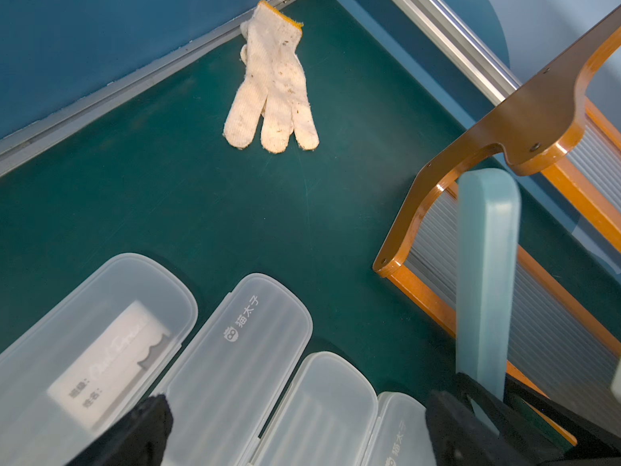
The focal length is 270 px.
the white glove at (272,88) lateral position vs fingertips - left: 1.1 in
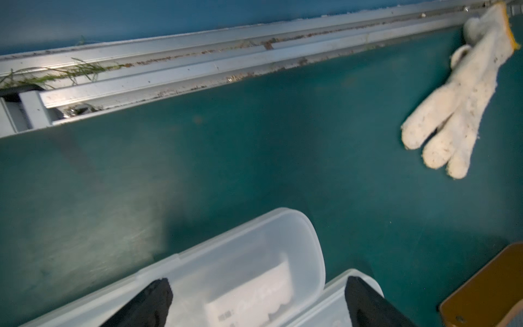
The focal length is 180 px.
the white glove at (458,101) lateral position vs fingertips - right: 8.3 in
